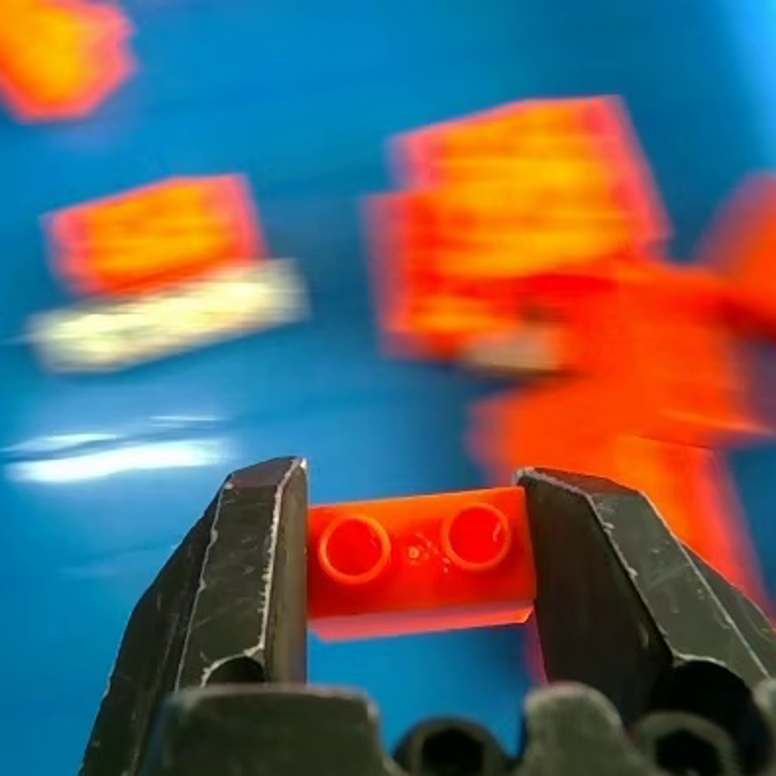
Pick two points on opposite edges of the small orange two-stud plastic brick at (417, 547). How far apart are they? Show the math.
True size ≈ 1.9 cm
Edge pixels: (412, 496), (425, 631)
Apparent size = √((425 − 412)² + (631 − 496)²) = 136 px
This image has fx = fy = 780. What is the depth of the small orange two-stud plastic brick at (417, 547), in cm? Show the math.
Distance = focal length × true size ÷ apparent size = 780 × 1.9 ÷ 136 = 10.9 cm
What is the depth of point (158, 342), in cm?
16.7
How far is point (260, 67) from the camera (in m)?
0.18
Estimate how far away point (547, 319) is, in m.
0.16
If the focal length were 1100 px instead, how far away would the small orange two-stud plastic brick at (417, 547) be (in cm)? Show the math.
Distance = focal length × true size ÷ apparent size = 1100 × 1.9 ÷ 136 = 15.4 cm
